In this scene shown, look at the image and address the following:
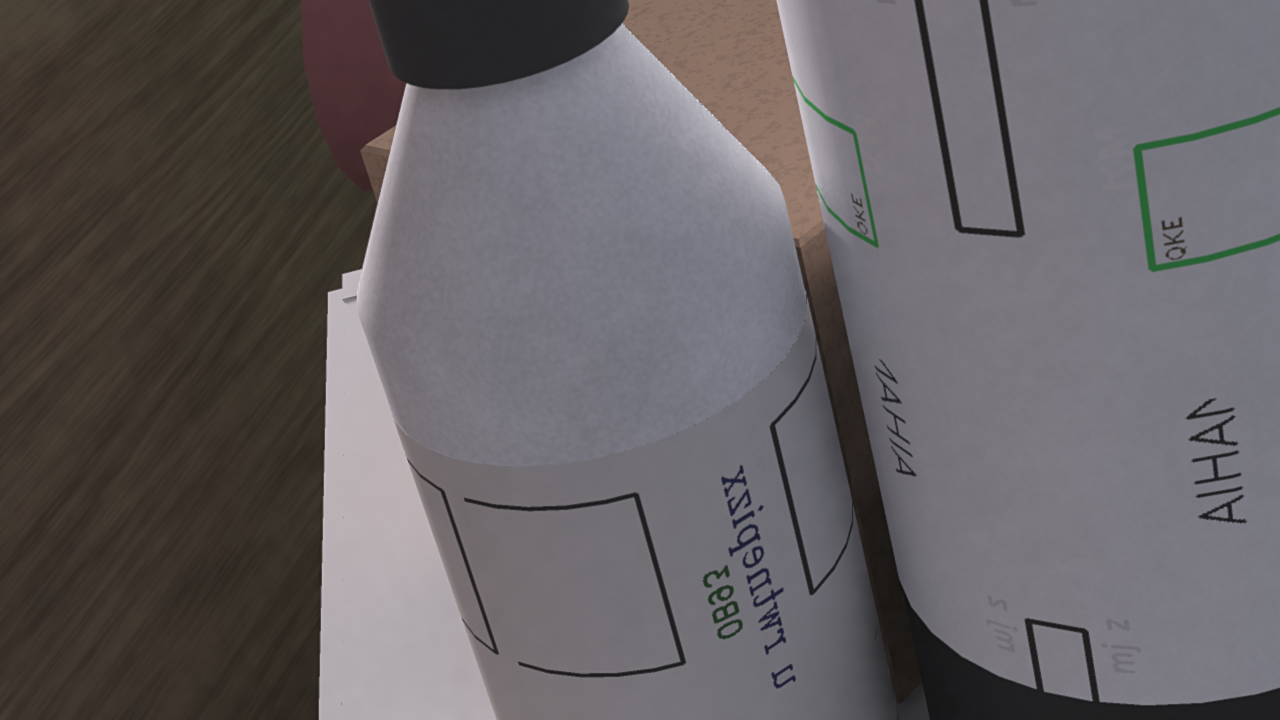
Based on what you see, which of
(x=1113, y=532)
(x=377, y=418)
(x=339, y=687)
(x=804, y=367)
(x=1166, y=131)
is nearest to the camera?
(x=1166, y=131)

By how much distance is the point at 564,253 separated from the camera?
0.848ft

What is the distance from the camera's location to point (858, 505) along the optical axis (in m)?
0.324

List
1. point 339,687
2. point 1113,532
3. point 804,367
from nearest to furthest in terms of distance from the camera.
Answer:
point 1113,532
point 804,367
point 339,687

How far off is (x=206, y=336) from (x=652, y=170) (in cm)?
84.9

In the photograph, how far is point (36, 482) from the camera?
957mm

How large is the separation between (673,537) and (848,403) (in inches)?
2.09

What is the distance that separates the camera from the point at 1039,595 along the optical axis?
27.0cm

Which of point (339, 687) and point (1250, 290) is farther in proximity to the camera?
point (339, 687)

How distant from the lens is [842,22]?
0.793ft

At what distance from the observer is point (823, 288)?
307 mm

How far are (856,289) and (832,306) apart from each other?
40 mm

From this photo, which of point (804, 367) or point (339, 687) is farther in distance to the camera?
point (339, 687)

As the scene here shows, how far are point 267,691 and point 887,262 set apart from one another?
0.914 meters

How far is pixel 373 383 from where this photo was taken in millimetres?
467

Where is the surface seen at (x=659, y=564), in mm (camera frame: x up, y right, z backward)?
(-25, 2, -275)

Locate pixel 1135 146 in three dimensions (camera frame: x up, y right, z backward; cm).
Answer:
(2.2, 5.2, -23.2)

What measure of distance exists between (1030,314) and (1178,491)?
0.028m

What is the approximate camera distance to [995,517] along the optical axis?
26.7 cm

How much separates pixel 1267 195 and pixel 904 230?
40mm

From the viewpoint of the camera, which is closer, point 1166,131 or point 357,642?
point 1166,131

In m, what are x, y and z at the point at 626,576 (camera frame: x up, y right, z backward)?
(-0.027, -0.002, -0.275)

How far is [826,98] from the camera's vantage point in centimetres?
25.3
